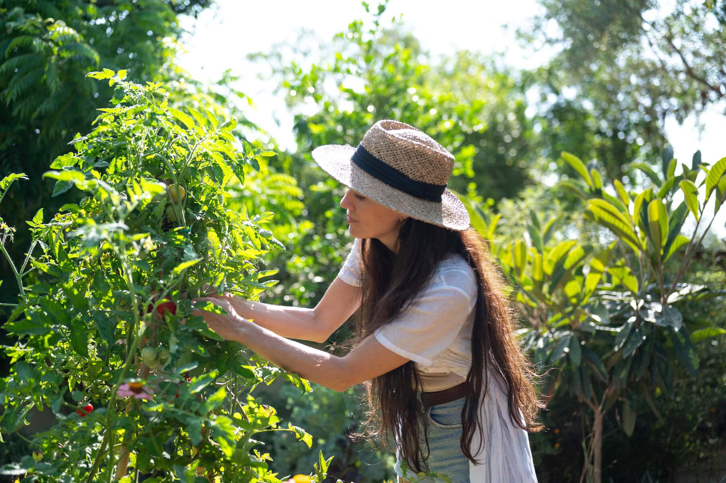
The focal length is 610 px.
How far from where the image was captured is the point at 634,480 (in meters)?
4.10

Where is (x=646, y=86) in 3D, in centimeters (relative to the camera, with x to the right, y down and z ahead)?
(368, -201, 791)

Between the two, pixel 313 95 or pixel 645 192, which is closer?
pixel 645 192

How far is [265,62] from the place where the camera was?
51.3 ft

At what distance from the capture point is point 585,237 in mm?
5527

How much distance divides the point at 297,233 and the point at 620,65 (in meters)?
5.52

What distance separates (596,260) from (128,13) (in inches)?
129

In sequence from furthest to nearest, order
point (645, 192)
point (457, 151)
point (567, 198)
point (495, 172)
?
1. point (495, 172)
2. point (567, 198)
3. point (457, 151)
4. point (645, 192)

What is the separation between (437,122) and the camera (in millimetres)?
5402

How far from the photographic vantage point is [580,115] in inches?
553

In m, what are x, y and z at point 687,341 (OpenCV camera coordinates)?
(1.73, 0.53, 3.24)

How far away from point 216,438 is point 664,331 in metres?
3.09

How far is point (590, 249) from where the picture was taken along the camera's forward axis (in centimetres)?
366

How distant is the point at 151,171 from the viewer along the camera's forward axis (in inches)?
51.9

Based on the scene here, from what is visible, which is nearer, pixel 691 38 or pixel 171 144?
pixel 171 144

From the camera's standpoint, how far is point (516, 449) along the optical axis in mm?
1654

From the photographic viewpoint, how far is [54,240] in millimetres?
1336

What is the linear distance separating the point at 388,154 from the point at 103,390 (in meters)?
0.92

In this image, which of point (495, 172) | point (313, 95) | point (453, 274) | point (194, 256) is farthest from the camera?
point (495, 172)

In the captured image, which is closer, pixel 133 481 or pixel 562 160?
pixel 133 481

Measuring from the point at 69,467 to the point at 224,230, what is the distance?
57cm

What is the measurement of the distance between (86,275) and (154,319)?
213 millimetres

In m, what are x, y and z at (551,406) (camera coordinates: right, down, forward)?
(1.29, 1.13, 4.18)
